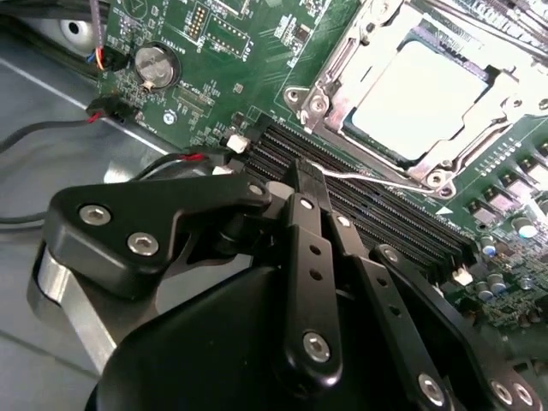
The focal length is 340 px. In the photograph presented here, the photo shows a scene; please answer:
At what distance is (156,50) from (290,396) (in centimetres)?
15.6

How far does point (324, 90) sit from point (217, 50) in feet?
0.177

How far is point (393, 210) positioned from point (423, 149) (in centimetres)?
4.0

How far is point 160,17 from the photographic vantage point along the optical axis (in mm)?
156

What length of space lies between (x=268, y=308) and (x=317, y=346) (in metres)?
0.016

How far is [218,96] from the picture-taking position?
0.564 feet

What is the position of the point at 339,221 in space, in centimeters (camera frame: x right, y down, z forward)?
(2.5, 0.7, 12.7)

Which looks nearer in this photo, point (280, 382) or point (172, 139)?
point (280, 382)

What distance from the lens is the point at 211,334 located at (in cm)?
6.5

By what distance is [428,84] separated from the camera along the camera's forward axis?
141 millimetres

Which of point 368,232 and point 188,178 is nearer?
point 188,178

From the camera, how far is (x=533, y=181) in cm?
15.8

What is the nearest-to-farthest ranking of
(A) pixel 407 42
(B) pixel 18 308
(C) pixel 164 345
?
(C) pixel 164 345 < (B) pixel 18 308 < (A) pixel 407 42

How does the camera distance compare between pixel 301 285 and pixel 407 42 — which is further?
pixel 407 42

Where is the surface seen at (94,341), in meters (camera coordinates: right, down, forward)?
(-0.035, 0.027, 0.066)

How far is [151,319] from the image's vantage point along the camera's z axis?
0.065m

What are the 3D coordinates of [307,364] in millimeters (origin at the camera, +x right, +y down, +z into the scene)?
(6, 29, 60)

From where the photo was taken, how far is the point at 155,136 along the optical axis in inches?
7.60

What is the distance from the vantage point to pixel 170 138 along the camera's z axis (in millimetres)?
192

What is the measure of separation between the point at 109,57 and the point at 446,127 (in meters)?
0.160

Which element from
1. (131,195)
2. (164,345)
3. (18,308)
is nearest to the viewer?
(164,345)

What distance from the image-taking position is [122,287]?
69 millimetres

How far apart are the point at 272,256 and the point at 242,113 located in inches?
3.73
